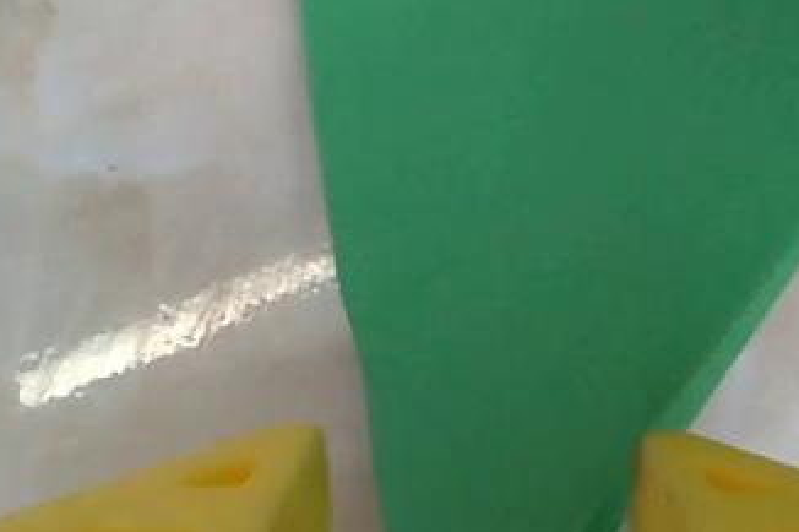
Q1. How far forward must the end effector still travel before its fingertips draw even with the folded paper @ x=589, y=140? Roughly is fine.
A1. ~0.04 m

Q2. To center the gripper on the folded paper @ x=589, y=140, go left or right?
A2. right

